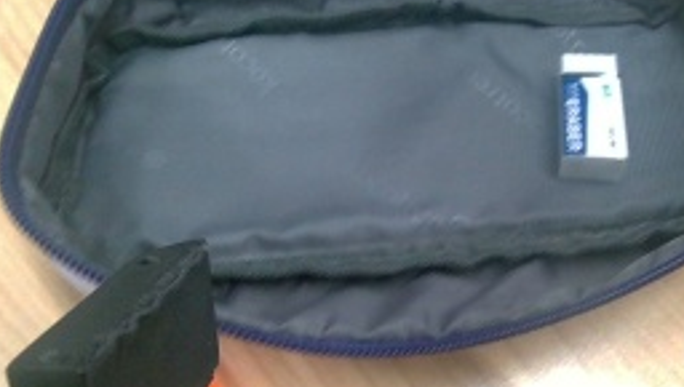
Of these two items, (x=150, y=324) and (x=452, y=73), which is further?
(x=452, y=73)

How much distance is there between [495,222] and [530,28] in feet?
0.266

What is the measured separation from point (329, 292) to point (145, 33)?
4.46 inches

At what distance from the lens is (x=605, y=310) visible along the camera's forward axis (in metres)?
0.159

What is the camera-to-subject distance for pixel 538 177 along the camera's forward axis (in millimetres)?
169

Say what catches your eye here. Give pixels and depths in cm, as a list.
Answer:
- case [372,116]: 18.7 cm
- eraser [591,113]: 16.9 cm

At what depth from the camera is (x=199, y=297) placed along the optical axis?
0.291 ft

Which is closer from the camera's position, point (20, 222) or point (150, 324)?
point (150, 324)

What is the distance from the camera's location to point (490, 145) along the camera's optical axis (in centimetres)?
17.6

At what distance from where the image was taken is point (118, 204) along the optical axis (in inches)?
6.88

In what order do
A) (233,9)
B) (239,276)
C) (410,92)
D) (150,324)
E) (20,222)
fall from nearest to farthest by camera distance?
1. (150,324)
2. (20,222)
3. (239,276)
4. (410,92)
5. (233,9)

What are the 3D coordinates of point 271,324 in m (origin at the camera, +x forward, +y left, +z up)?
(0.148, 0.018, -0.033)

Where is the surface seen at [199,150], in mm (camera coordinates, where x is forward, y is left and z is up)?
(185, 43, 13)

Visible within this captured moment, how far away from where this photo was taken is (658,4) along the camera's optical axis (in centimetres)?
20.1

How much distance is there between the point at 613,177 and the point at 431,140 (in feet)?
0.181

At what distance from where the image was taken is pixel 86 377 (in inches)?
2.47

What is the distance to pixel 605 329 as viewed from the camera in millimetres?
157

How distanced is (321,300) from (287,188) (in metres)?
0.039
